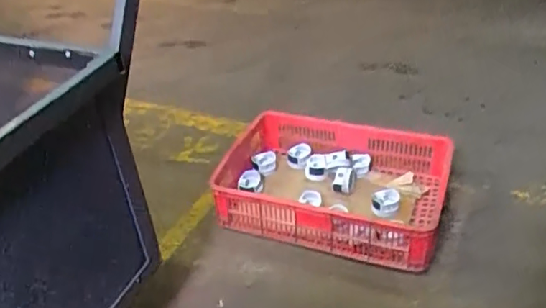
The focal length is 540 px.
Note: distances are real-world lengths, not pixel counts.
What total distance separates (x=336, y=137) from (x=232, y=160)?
1.126 ft

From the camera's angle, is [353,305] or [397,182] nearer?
[353,305]

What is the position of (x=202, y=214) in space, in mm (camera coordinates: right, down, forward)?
(-203, 174, 1554)

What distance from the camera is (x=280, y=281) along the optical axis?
1.385 metres

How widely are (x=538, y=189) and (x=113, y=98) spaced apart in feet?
3.989

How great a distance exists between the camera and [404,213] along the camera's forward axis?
1554 mm

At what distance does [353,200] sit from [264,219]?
0.898 ft

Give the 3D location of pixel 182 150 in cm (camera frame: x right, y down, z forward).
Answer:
(-29.6, -1.3, 175.8)

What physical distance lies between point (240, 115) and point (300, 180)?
0.690m

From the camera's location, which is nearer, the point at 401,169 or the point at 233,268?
the point at 233,268

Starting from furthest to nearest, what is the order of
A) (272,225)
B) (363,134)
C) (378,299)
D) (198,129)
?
(198,129) > (363,134) > (272,225) > (378,299)

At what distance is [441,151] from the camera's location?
1.588 meters

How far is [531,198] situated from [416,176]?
33.1 cm

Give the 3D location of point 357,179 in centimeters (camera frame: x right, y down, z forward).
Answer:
(25.6, 7.7, 162.3)

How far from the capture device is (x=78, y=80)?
860 mm

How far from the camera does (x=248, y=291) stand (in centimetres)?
134.8

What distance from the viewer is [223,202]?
1434 millimetres

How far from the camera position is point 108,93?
0.878 meters

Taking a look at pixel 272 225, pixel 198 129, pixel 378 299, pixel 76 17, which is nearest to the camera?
pixel 378 299

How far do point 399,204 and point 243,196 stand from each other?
0.448 meters

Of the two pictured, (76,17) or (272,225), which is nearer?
(272,225)

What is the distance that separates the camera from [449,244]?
4.604 feet

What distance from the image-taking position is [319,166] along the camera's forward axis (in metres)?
1.635
